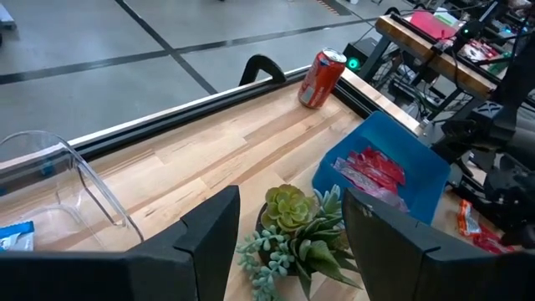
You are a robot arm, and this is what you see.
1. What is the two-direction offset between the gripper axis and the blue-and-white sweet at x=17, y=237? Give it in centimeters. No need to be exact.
left: 26 cm, down: 11 cm
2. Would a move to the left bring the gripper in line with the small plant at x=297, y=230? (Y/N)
N
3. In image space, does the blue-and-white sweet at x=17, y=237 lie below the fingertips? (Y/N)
Y
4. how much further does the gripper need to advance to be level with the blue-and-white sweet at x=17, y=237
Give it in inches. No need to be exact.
about 5 in
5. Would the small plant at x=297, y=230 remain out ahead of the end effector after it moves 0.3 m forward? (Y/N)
N
